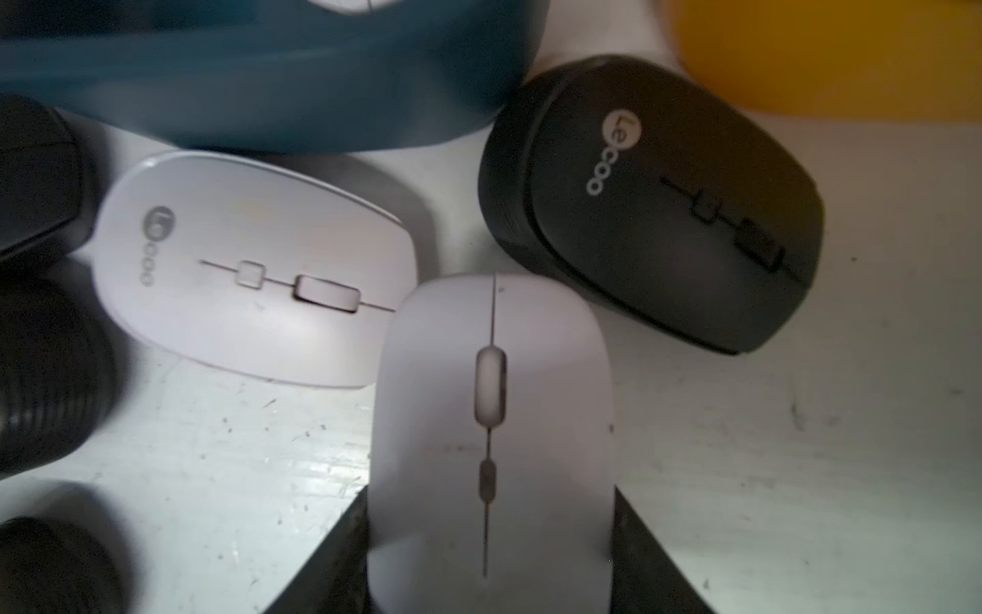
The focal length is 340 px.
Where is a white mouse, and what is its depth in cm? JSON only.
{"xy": [253, 269], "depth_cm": 9.2}
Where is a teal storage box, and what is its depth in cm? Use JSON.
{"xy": [175, 45], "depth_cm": 5.3}
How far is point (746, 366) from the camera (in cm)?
11.0
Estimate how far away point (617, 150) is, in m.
0.083
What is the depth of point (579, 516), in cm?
7.3
